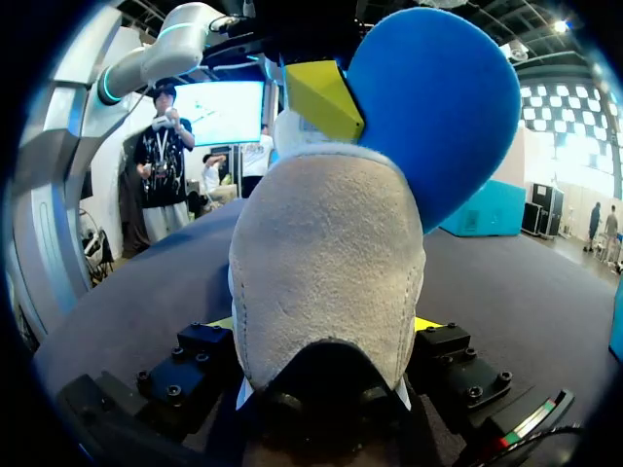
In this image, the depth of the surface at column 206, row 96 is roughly 51.8 inches.
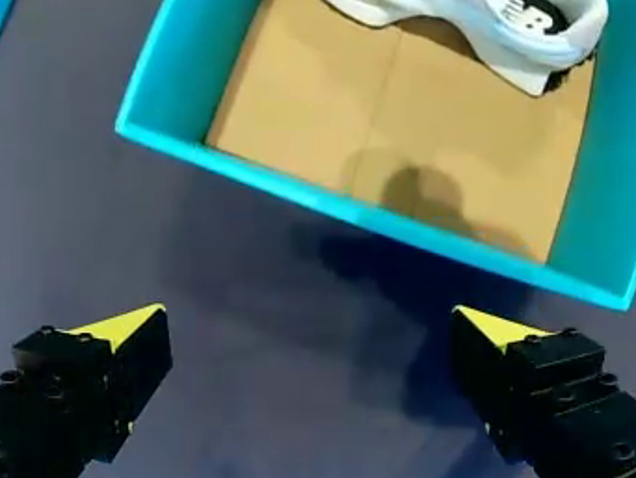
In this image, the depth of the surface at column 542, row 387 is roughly 2.8 inches.
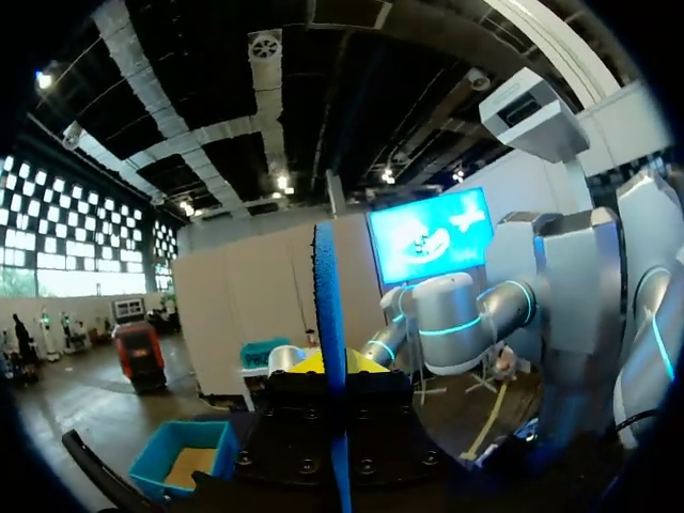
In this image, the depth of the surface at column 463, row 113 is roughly 167.8 inches.
